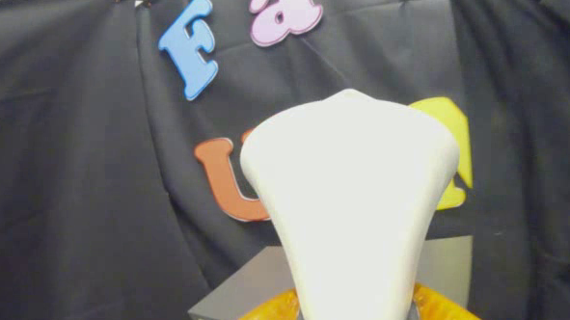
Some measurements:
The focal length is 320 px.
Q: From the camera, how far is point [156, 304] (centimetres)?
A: 87.1 cm
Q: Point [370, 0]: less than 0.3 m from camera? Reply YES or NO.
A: NO
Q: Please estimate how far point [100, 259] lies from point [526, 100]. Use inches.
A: 40.3 in
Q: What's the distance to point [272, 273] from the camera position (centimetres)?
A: 60.1 cm
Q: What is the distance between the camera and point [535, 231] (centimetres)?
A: 22.0 cm
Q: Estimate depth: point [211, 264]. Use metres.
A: 1.035 m
